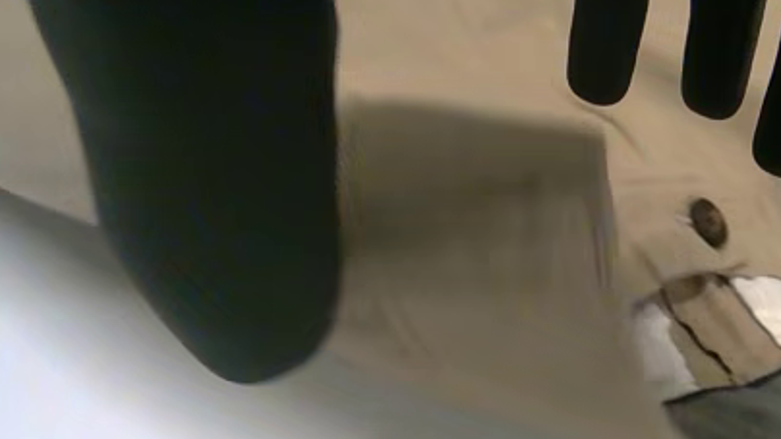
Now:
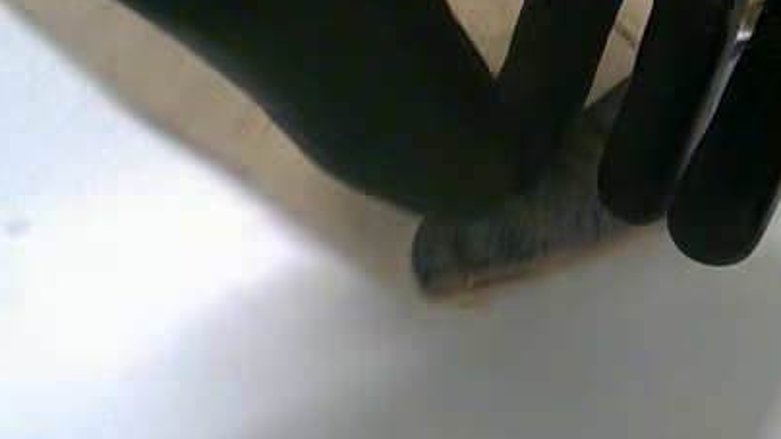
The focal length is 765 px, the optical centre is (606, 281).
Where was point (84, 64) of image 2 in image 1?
out of view
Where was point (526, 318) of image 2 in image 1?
out of view
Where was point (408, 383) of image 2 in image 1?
out of view
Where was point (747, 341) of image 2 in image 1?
out of view
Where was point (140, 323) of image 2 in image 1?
out of view
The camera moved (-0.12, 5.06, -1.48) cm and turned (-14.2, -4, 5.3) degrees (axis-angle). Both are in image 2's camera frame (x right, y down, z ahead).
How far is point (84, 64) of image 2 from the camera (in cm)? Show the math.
Match in image 1: out of view, so can't triangulate
Depth by eye ~ 15.0 cm
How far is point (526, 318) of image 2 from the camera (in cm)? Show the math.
Match in image 1: out of view, so can't triangulate
Depth by eye ~ 14.5 cm
